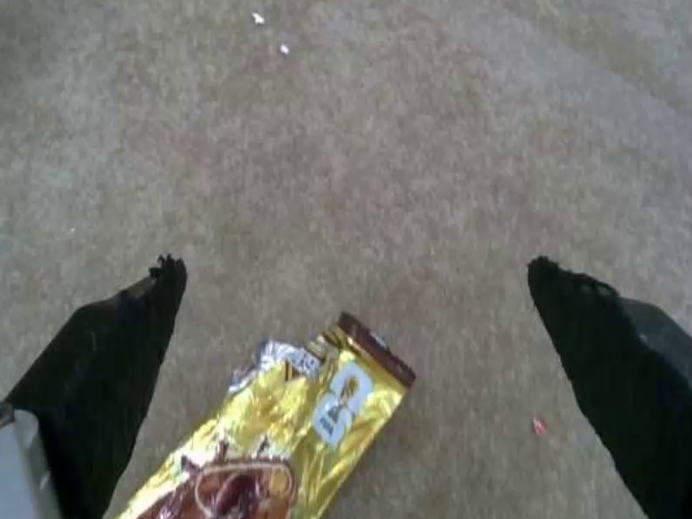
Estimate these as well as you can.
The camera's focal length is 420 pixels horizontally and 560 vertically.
> Looking at this photo, what's the depth of the gold candy wrapper at [271, 448]? Use inches. Digits only.
7.9
> is the spot at [383, 292] more distant from the lens than the spot at [204, 63]
Return a boolean.
false
> Tell me the distance from the viewpoint to the spot at [228, 464]. Use inches. Digits only.
7.7
> Checking: how far is the spot at [520, 147] from the gold candy wrapper at [271, 448]? Use inches. Digits only.
9.2
> Which is closer: the spot at [523, 429], the spot at [520, 147]?
spot at [523, 429]
> what depth is the spot at [536, 469] at
Use inches. Digits only.
8.9
> please estimate depth for the spot at [224, 71]
Use inches. Digits only.
11.7
> Between the spot at [536, 469] and the spot at [523, 429], how far is it? Use inches. Digits only.
0.6
